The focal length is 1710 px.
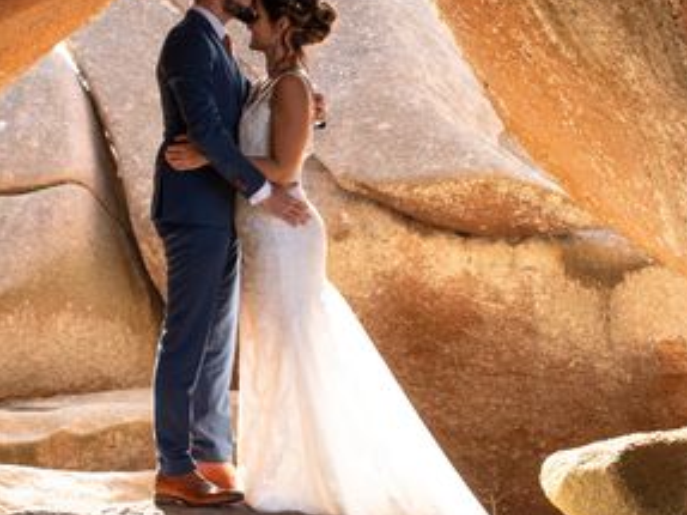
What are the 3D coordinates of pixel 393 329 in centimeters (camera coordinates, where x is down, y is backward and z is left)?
(40, -953, -28)

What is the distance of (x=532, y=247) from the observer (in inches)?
377

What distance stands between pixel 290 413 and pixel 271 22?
47.5 inches

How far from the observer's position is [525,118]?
550 cm

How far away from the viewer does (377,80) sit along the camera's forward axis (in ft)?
33.1

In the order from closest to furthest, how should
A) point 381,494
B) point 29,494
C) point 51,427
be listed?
point 381,494 → point 29,494 → point 51,427

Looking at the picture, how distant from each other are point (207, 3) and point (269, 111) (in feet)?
1.24

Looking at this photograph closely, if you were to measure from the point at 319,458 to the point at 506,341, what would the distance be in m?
4.33

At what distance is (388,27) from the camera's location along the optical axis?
1046 cm

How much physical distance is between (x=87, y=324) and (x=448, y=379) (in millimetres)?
2061

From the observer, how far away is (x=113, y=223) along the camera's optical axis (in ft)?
33.4

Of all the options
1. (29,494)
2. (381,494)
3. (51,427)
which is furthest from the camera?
(51,427)

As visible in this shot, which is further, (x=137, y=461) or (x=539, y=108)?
(x=137, y=461)

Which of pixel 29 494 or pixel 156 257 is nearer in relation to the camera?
pixel 29 494

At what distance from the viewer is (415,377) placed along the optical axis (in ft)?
31.1

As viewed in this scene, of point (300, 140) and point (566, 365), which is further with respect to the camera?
point (566, 365)

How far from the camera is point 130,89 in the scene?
34.1 ft

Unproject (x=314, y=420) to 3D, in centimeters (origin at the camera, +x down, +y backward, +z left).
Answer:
(50, -526, 9)

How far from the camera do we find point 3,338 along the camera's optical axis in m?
9.61

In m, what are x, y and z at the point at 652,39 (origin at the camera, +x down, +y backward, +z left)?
(-0.57, -4.43, -0.81)

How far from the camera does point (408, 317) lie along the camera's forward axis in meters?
9.55

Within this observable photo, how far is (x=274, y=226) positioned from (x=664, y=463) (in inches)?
57.7

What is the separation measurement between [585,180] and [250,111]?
1.09m
